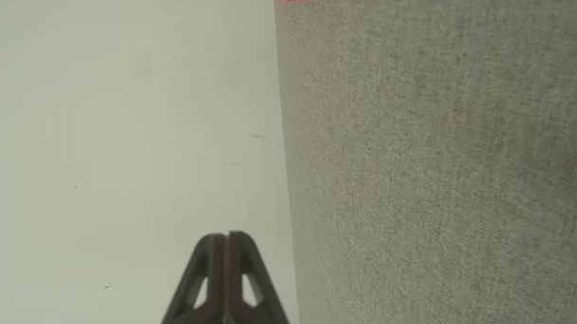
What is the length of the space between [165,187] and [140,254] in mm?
106

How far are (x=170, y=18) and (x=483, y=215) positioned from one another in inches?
17.04

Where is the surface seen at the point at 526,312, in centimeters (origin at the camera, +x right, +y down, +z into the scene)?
(7.0, 4.5, 14.3)

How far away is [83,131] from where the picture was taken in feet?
1.715

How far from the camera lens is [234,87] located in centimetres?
55.3

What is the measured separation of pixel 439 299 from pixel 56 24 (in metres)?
0.460

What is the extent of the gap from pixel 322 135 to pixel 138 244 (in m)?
0.385

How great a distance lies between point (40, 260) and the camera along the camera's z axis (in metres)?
0.570

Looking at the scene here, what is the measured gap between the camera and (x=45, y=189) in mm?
536

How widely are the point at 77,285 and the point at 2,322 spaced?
0.403 feet

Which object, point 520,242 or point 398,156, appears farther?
point 398,156

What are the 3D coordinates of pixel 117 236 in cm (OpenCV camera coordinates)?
(-22.5, 9.7, 58.6)

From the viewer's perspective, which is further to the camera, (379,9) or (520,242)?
(379,9)

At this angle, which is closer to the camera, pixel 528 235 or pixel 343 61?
pixel 528 235

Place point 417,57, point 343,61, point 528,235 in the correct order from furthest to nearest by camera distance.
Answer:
point 343,61 > point 417,57 > point 528,235

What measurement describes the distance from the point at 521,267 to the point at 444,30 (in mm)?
80

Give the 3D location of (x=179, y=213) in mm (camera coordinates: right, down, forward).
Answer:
(-145, 68, 596)

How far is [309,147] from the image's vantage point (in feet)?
1.138

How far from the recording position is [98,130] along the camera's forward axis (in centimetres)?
52.8

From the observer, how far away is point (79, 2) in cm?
47.2

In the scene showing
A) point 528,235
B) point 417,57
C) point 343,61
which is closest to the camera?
point 528,235

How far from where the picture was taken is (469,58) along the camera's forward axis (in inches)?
6.07

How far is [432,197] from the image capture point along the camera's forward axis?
18.6 centimetres
